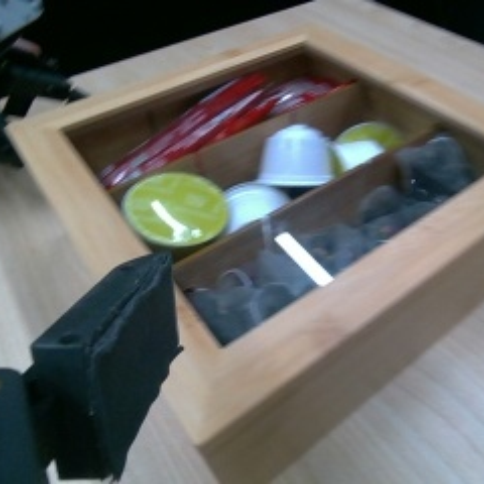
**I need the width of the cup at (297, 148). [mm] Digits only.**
40

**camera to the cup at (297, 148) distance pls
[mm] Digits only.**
258

